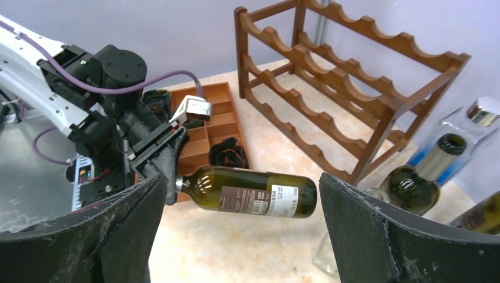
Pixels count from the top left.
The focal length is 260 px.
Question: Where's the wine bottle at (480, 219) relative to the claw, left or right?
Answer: right

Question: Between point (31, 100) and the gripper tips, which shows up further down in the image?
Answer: the gripper tips

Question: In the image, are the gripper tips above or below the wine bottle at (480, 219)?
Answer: above

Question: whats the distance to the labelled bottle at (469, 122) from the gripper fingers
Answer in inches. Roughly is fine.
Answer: 14 in

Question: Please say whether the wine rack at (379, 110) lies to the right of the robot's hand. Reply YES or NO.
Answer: YES

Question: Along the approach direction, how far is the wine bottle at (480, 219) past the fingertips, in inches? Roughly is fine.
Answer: 3 in

